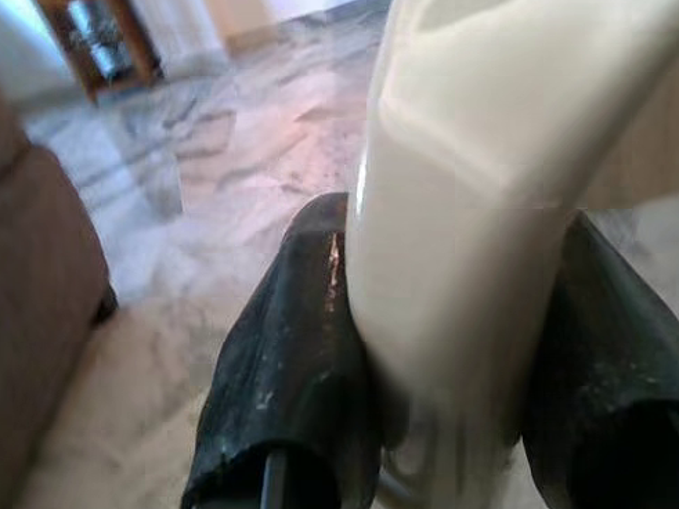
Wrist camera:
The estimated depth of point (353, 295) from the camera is 0.067 metres.
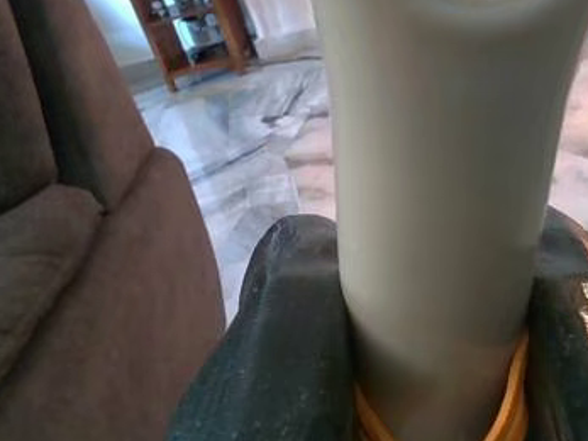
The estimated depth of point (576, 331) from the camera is 0.063 metres.
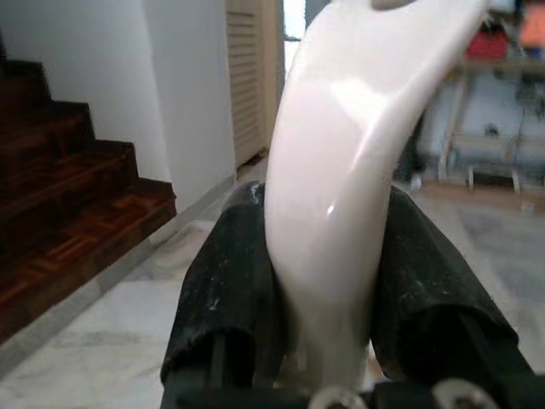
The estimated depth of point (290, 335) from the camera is 0.063 metres.
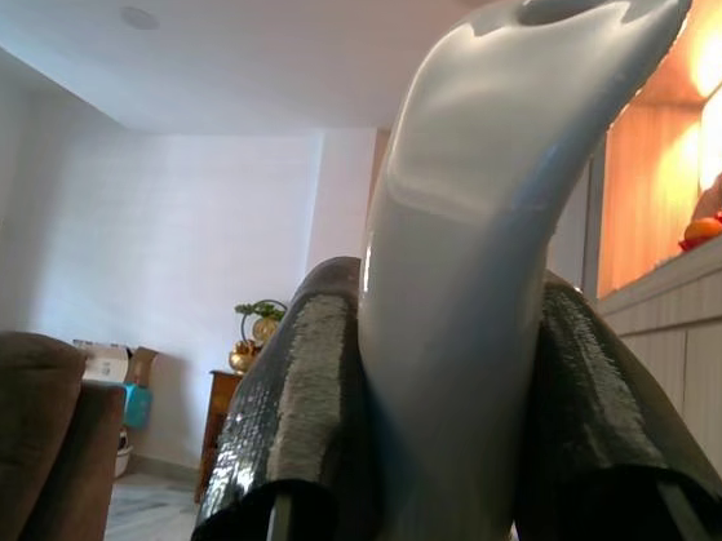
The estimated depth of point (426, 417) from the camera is 0.060 metres.
